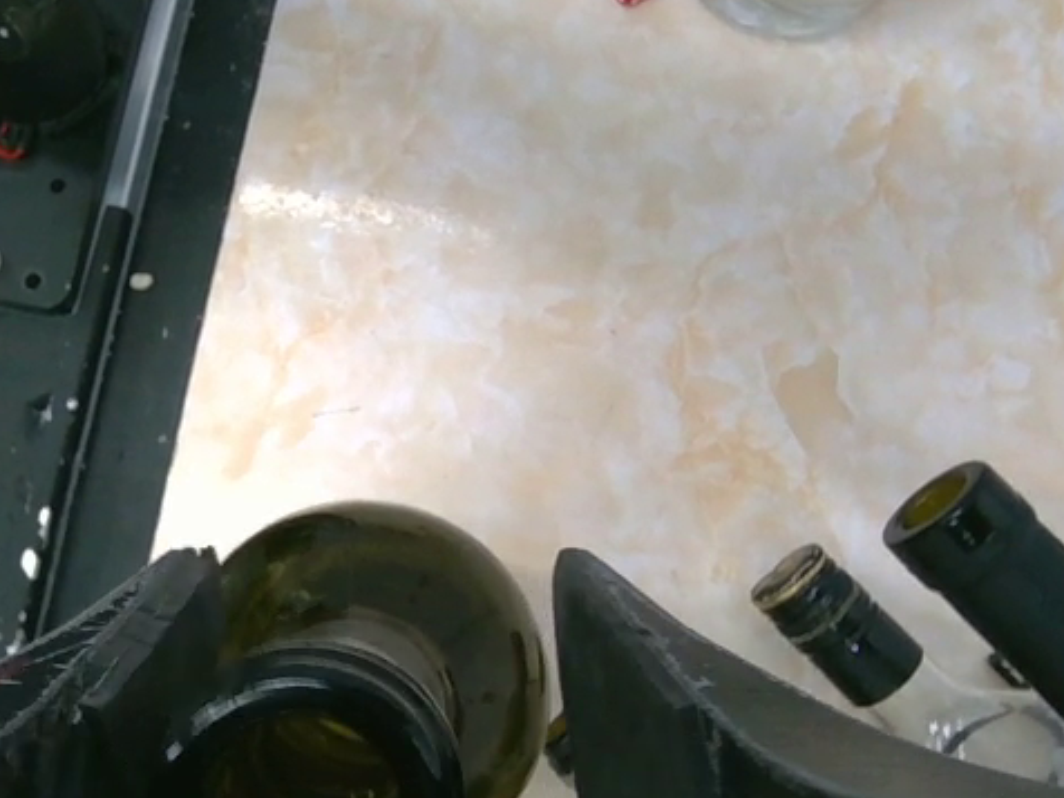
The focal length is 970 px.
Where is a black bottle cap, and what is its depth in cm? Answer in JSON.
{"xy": [817, 604], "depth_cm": 30.4}
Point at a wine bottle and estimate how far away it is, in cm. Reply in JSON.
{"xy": [966, 537], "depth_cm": 21.6}
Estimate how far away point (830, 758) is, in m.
0.072
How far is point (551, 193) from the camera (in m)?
0.395
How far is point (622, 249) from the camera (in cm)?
39.1
